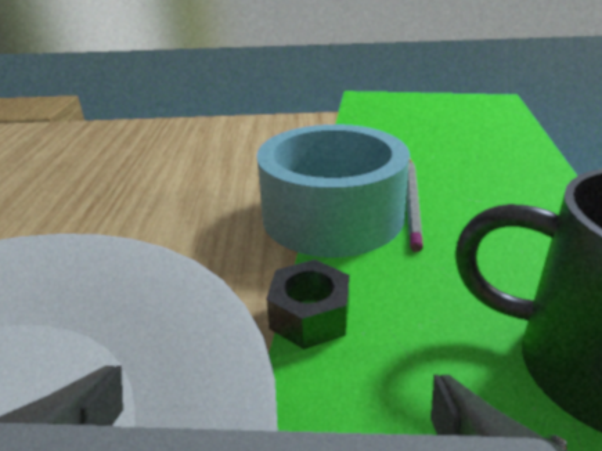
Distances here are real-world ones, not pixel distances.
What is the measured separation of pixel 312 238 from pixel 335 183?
0.038m

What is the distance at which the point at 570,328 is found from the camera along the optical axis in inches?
6.99

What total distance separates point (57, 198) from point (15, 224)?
0.039 m

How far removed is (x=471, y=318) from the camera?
0.238 meters

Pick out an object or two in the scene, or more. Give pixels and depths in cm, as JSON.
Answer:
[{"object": "mug", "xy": [591, 299], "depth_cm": 16.6}, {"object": "pencil", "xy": [413, 210], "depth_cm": 31.4}, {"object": "nut", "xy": [309, 317], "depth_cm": 21.6}]

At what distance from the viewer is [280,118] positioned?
19.70 inches

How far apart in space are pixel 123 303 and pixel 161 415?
72 mm

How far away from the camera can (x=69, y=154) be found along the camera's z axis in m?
0.436

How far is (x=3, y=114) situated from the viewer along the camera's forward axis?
4.326ft

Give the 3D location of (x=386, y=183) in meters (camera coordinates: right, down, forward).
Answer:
(0.049, -0.024, 0.270)

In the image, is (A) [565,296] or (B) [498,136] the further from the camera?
(B) [498,136]

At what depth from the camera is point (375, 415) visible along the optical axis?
194 millimetres

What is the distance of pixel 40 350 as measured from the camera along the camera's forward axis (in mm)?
226

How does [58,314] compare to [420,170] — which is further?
[420,170]

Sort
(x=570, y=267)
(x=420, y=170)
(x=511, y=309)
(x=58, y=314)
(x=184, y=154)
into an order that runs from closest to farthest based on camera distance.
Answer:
(x=570, y=267) → (x=511, y=309) → (x=58, y=314) → (x=420, y=170) → (x=184, y=154)

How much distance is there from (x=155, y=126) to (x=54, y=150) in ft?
0.318

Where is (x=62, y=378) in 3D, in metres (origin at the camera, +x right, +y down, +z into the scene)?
(-0.104, 0.067, 0.212)

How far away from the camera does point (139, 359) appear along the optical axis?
217 millimetres
